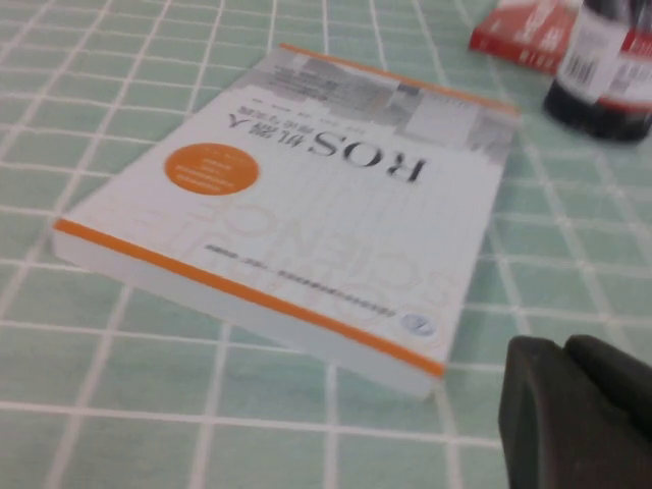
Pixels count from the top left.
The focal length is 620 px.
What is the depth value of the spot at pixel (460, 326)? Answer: about 299 mm
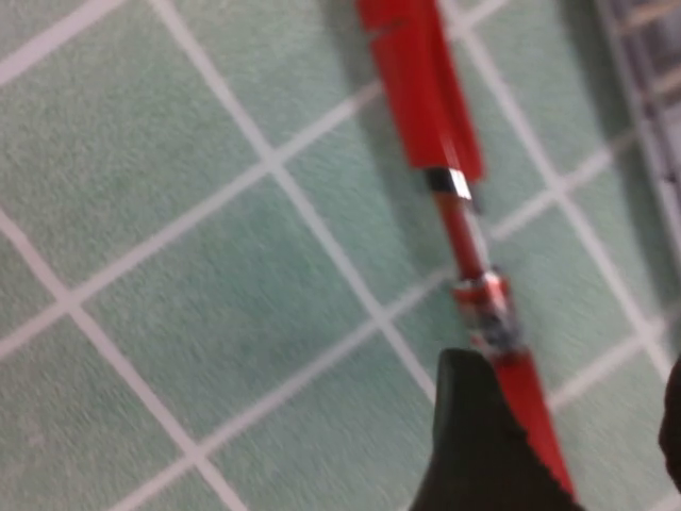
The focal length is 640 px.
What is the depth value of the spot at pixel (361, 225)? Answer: about 130 mm
